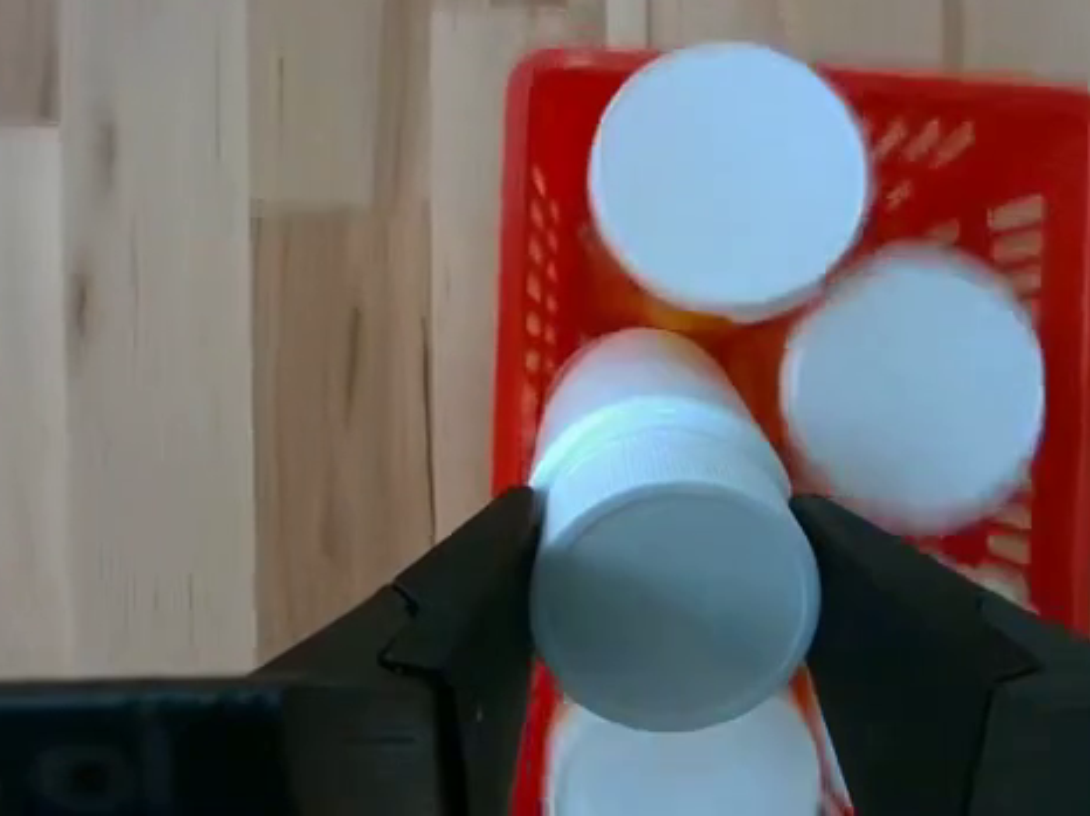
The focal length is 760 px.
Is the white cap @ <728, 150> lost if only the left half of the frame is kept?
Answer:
yes
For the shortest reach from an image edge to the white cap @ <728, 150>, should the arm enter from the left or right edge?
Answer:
right
